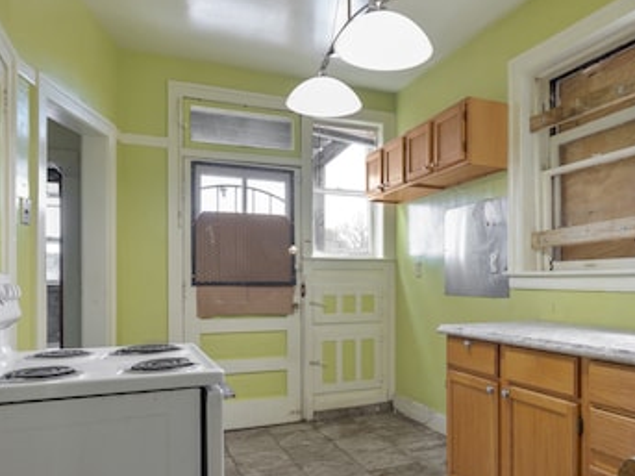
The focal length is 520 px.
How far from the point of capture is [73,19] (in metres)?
3.36

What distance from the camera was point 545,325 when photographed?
254cm

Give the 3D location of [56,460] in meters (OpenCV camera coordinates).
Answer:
(-0.59, 0.51, 1.26)

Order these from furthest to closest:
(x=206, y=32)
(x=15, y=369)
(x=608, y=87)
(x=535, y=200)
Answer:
(x=206, y=32) > (x=535, y=200) > (x=608, y=87) > (x=15, y=369)

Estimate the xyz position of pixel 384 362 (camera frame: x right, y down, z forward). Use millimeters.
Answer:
(598, 1096, 4481)

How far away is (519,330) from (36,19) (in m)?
2.68

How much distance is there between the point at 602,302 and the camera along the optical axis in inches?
94.5

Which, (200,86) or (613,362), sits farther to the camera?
(200,86)

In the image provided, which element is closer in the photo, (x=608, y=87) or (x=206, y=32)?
(x=608, y=87)

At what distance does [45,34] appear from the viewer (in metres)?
2.93

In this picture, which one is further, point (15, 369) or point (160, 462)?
point (15, 369)

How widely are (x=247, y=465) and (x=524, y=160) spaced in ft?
8.32

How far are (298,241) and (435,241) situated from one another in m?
1.11

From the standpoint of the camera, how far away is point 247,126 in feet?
14.5

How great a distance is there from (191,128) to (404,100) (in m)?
1.74

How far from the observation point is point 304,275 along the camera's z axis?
4336 millimetres

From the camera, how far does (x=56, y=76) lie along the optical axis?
3032 millimetres

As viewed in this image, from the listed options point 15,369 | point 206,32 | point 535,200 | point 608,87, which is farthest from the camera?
point 206,32

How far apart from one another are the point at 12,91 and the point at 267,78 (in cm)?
233

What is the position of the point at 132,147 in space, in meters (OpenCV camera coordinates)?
(-1.29, -0.63, 4.14)

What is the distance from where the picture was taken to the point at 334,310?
4402mm

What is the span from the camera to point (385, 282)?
451 cm

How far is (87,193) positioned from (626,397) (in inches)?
139
